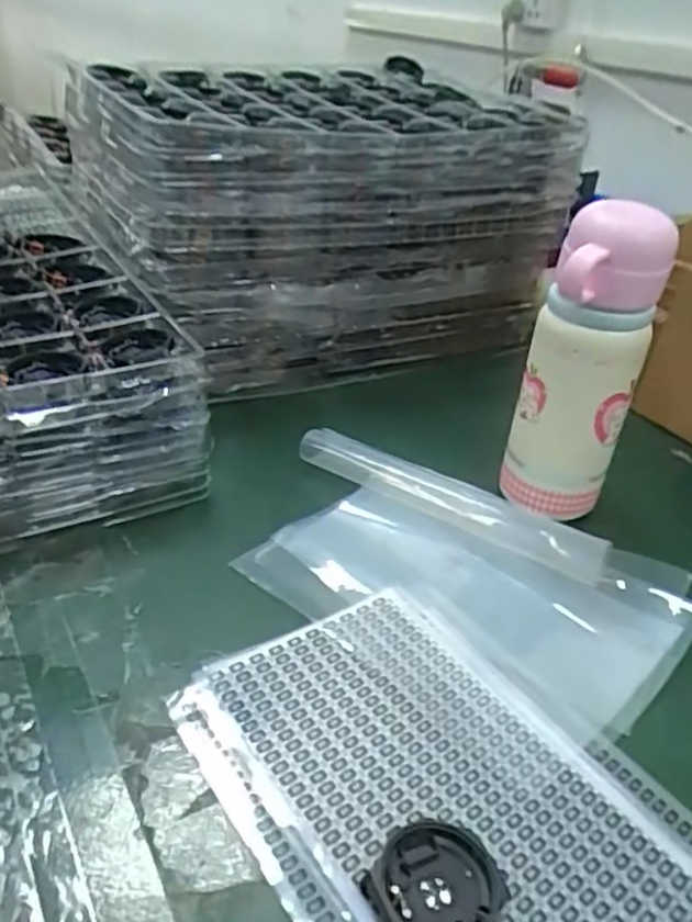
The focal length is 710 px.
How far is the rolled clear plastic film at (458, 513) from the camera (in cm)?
50.9
